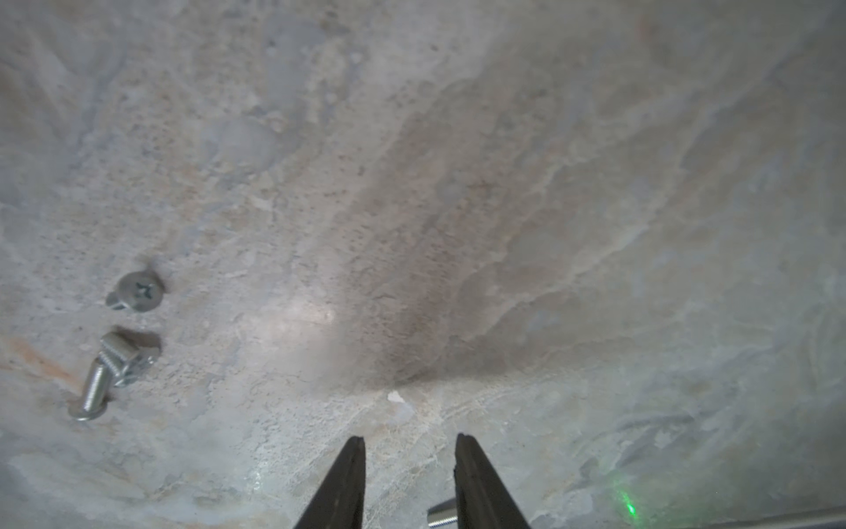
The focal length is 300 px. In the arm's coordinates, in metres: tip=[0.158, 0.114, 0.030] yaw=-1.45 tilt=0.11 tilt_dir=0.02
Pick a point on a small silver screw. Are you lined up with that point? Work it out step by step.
Small silver screw: pixel (89, 406)
Going straight down, the gripper lands at: (411, 395)
Offset right in the image ≈ -0.119 m
Offset up in the image ≈ 0.002 m
Image right, in the arm's axes = (cos(yaw), sin(yaw)) = (cos(-1.45), sin(-1.45)) = (0.121, -0.993)
Image up, in the arm's axes = (-sin(yaw), cos(yaw)) = (0.993, 0.121)
Move = offset right × image right + offset up × image up = -0.119 × (0.121, -0.993) + 0.002 × (0.993, 0.121) = (-0.012, 0.118) m
Target = tip + move = (0.158, 0.114) + (-0.012, 0.118) = (0.146, 0.232) m
Length of the move = √((-0.012)² + 0.118²) = 0.119 m
Lined up (within 0.02 m)? 0.119 ≥ 0.02, so no
